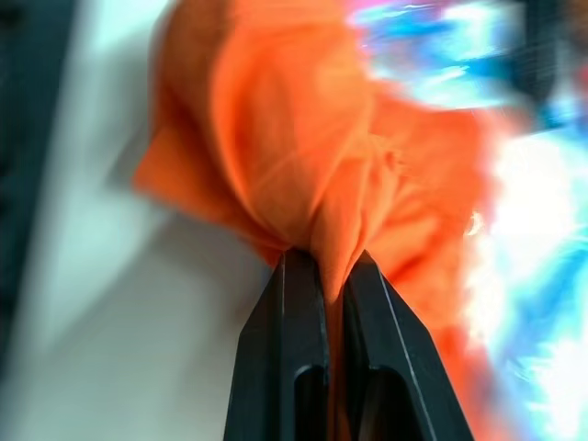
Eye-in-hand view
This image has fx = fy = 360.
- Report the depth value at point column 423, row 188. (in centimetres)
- around 12.7 centimetres
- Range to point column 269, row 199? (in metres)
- around 0.081 metres
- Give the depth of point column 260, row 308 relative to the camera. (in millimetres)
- around 69 millimetres
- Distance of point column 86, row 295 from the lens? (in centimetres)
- around 11.1 centimetres
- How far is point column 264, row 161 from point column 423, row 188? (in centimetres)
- around 6.9 centimetres
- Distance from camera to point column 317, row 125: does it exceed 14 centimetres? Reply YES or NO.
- NO
